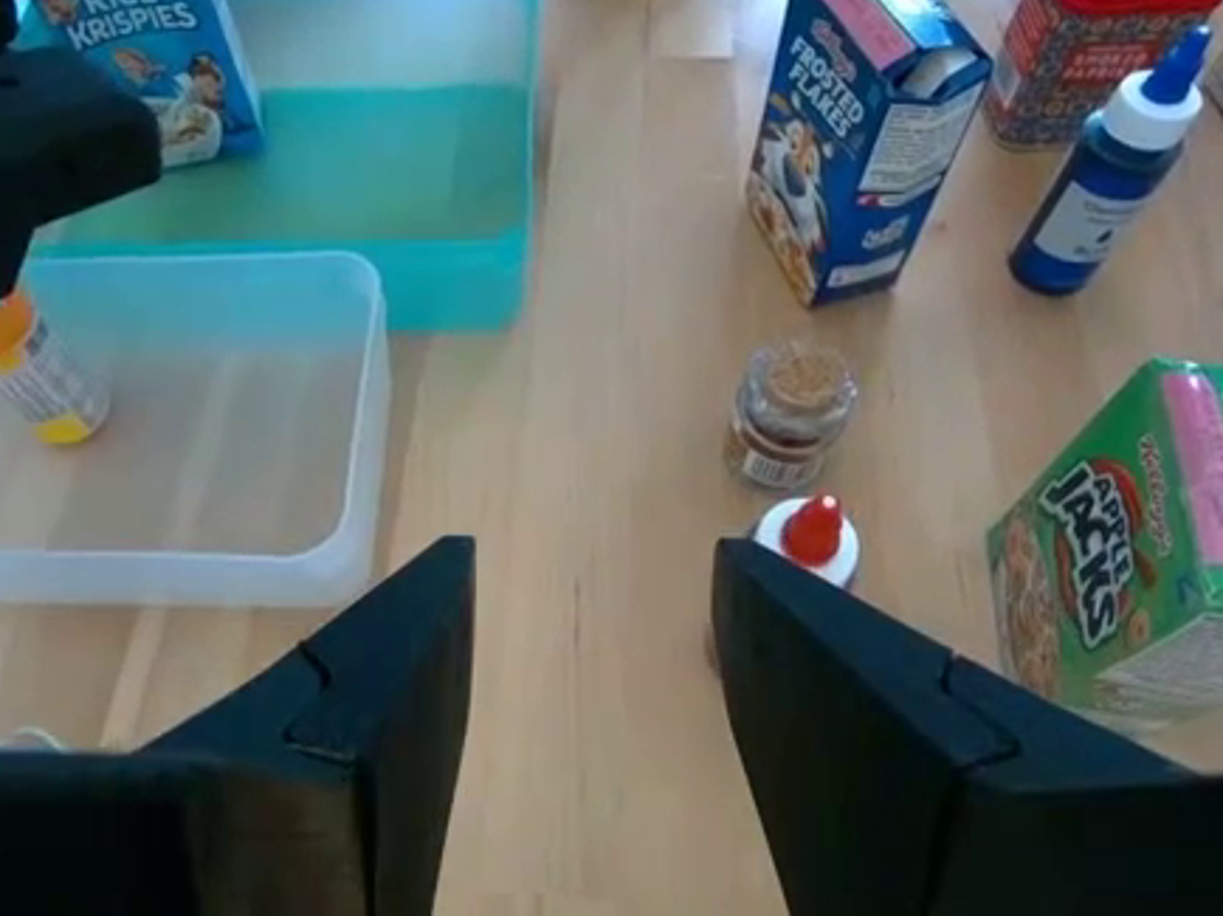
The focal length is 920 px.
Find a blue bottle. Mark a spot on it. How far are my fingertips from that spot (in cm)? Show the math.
Where the fingertips would meet: at (592, 577), depth: about 11.0 cm
Blue bottle: at (1108, 156), depth: about 33.9 cm
Ahead = object depth - fingertip depth = 33.9 - 11.0 = 22.9 cm
Right of the fingertips: about 21.6 cm
Down from the fingertips: about -11.7 cm
Total distance = sqrt(ahead^2 + right^2 + down^2) = sqrt(22.9^2 + 21.6^2 + (-11.7)^2) = 33.6 cm
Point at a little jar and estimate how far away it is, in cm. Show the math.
Location: (796, 410)
Opposite edges: (737, 399), (842, 431)
Span in the image = sqrt((842 - 737)^2 + (431 - 399)^2) = 110 px
True span: about 3.8 cm
Depth = focal length * true span / span in the image = 920 * 3.8 / 110 = 31.8 cm
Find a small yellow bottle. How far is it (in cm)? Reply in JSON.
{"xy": [26, 373], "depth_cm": 34.9}
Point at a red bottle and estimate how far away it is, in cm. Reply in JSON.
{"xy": [810, 536], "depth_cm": 24.1}
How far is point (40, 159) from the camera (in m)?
0.229
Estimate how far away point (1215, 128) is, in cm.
44.2
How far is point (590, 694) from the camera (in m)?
0.325
